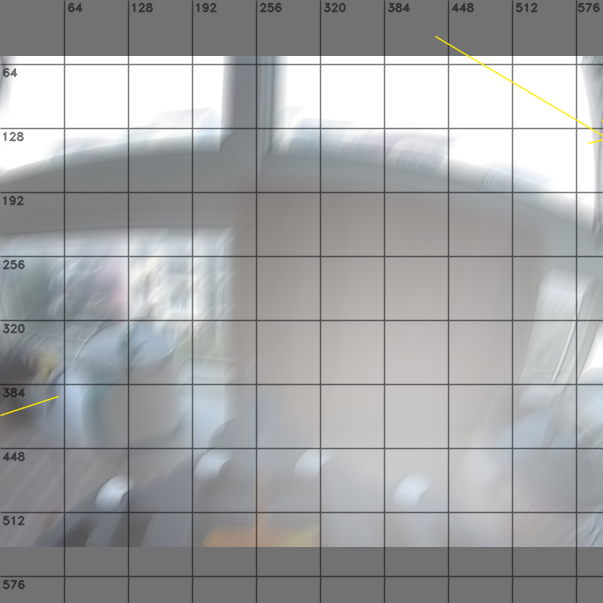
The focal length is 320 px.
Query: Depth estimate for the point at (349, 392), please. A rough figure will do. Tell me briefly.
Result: Close to 49cm.
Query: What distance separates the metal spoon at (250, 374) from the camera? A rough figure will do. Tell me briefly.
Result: Maybe 48cm.
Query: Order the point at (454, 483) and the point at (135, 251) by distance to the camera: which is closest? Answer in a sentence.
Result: I'd say the point at (454, 483).
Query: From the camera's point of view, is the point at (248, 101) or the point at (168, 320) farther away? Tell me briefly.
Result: The point at (168, 320).
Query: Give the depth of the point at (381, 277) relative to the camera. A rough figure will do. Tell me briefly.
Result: About 46cm.
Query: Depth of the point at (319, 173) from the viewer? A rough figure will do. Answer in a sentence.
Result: That's 50cm.
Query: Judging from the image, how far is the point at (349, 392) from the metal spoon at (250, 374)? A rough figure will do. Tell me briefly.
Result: Roughly 16cm.
